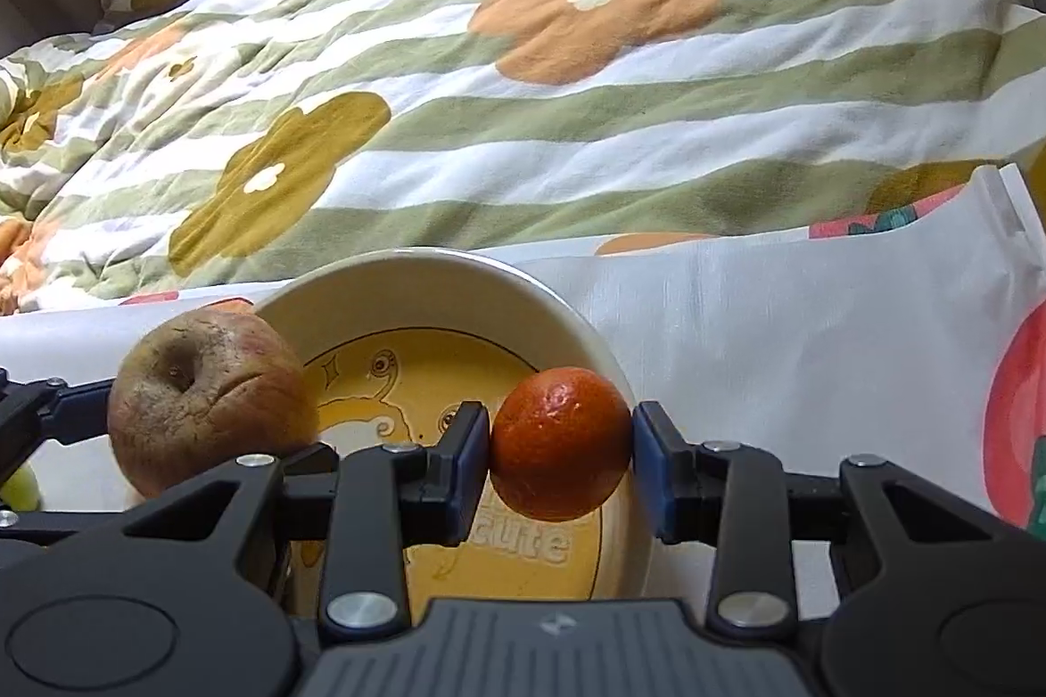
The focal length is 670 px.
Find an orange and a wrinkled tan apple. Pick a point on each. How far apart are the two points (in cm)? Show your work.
Orange: at (563, 426), depth ≈ 13.3 cm
Wrinkled tan apple: at (211, 389), depth ≈ 16.8 cm
Gap across the image ≈ 9.8 cm
Depth gap = 16.8 - 13.3 = 3.5 cm
Total distance = sqrt(gap across the image^2 + depth gap^2) = sqrt(9.8^2 + 3.5^2) = 10.4 cm
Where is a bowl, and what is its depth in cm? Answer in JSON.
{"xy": [404, 333], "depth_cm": 25.4}
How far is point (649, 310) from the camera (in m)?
0.238
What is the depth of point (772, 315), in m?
0.222
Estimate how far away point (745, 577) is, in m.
0.064
